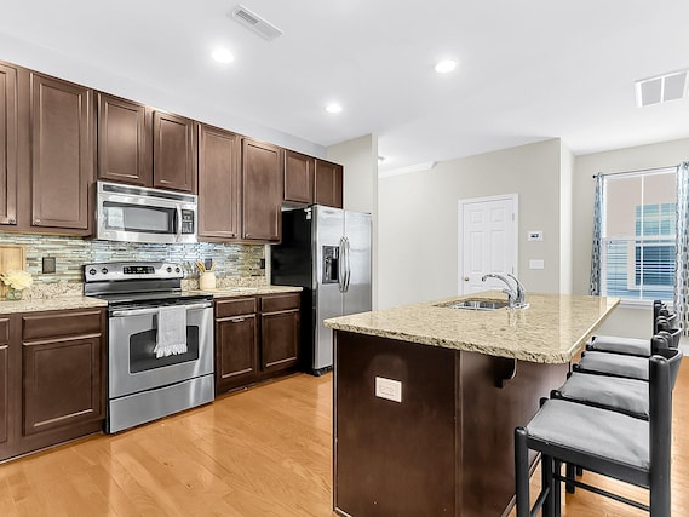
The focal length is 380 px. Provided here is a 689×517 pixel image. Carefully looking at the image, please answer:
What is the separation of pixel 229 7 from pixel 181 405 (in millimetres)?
2770

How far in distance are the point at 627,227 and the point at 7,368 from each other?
21.2ft

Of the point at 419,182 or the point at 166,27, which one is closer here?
the point at 166,27

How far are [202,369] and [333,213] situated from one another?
1989 mm

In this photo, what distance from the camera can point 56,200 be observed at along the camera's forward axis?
260 centimetres

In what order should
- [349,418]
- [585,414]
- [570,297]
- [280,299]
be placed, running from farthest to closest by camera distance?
[280,299], [570,297], [349,418], [585,414]

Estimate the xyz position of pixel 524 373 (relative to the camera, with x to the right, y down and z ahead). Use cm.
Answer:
(95, 61, 205)

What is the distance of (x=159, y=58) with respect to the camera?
2.87 metres

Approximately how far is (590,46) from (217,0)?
251 cm

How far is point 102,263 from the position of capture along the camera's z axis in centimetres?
307

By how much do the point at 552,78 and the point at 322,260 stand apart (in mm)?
2599

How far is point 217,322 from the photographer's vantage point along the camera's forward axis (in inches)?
128

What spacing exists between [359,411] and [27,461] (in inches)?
81.8

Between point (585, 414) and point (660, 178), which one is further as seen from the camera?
point (660, 178)

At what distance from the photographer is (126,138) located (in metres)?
2.95

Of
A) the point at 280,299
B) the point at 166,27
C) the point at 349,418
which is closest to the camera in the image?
the point at 349,418

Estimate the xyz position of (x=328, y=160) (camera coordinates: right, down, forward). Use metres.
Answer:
(-0.21, -1.27, 4.99)

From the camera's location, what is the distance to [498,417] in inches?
66.6

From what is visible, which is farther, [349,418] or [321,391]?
[321,391]

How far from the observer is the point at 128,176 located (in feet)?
9.74

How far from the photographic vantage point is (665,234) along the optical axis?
4.86 metres

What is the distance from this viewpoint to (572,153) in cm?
534

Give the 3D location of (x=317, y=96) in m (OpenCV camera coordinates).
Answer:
(-0.25, -1.49, 3.53)
